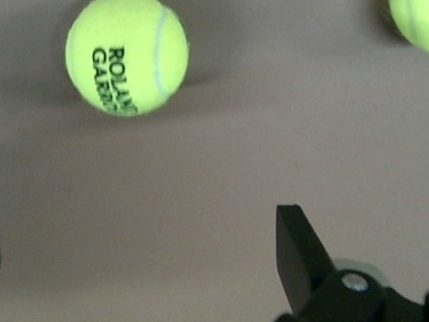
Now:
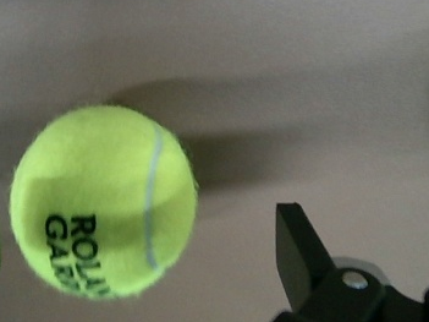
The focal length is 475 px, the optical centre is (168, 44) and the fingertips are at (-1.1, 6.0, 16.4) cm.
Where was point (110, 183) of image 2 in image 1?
[133, 30]
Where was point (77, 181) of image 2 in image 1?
[112, 29]
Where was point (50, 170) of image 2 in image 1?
[94, 24]
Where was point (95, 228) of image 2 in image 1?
[124, 55]
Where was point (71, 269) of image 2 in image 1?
[108, 84]
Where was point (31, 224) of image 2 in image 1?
[82, 56]
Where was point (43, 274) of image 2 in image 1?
[89, 94]
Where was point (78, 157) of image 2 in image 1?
[113, 16]
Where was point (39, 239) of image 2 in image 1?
[88, 65]
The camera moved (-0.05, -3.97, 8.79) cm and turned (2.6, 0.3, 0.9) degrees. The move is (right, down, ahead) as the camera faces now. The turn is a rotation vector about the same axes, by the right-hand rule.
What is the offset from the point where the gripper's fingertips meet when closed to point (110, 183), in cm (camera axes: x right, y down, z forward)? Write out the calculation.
Same point in image 1: (133, 30)
Lens distortion: small
With the camera's turn undone = (133, 30) rotated by (-2.6, -0.3, -0.9) degrees = (130, 52)
Shift in y = 52 − 183 = -131 px
Pixels from centre = 52 − 44 = 8 px
Depth = (focal length × move down − pixels from centre × move ahead) / shift = (475 × (-3.97) − 8 × 8.79) / (-131) = (-1885.75 − 70.32) / (-131) = -1956.07 / (-131) = 14.9 cm
Right of the camera = (x − centre x) × depth / focal length = (110 − 168) × 14.9 / 475 = -1.8 cm
Down from the camera = (y − centre y) × depth / focal length = (183 − 44) × 14.9 / 475 = 4.4 cm
From the fingertips = (right, down, depth) − fingertips = (-1.8, 4.4, 14.9) − (-1.1, 6.0, 16.4) = (-0.7, -1.6, -1.5) cm
Between the fingers? maybe
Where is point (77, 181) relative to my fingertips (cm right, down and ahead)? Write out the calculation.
Same point in image 1: (112, 29)
Lens distortion: small
With the camera's turn undone = (112, 29) rotated by (-2.6, -0.3, -0.9) degrees = (109, 51)
Shift in y = 51 − 181 = -130 px
Pixels from centre = 51 − 44 = 7 px
Depth = (focal length × move down − pixels from centre × move ahead) / shift = (475 × (-3.97) − 7 × 8.79) / (-130) = (-1885.75 − 61.53) / (-130) = -1947.28 / (-130) = 15.0 cm
Right of the camera = (x − centre x) × depth / focal length = (77 − 168) × 15.0 / 475 = -2.9 cm
Down from the camera = (y − centre y) × depth / focal length = (181 − 44) × 15.0 / 475 = 4.3 cm
From the fingertips = (right, down, depth) − fingertips = (-2.9, 4.3, 15.0) − (-1.1, 6.0, 16.4) = (-1.8, -1.7, -1.4) cm
Between the fingers? no
